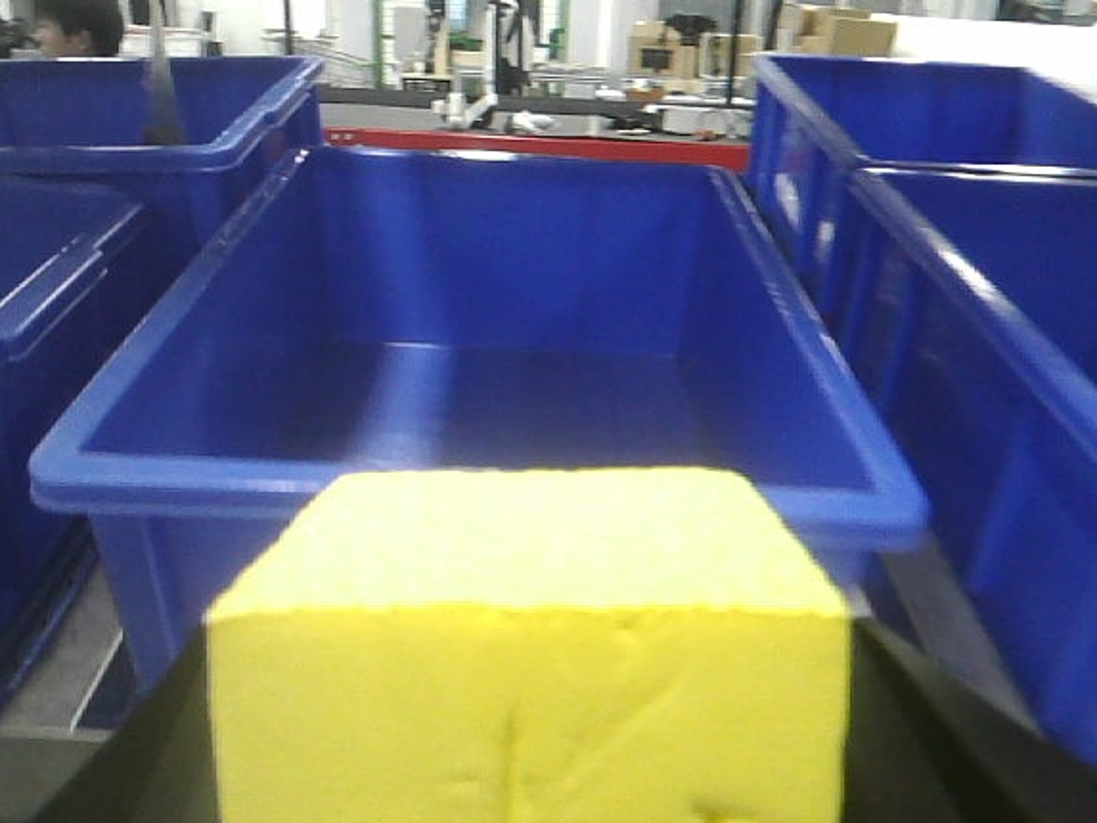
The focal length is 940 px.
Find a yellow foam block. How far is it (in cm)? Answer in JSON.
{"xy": [531, 709], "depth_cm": 7.6}
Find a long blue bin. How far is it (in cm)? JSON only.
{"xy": [496, 364], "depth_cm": 82.4}
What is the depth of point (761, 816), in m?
0.081
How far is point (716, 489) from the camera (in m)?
0.102
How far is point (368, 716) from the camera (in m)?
0.076
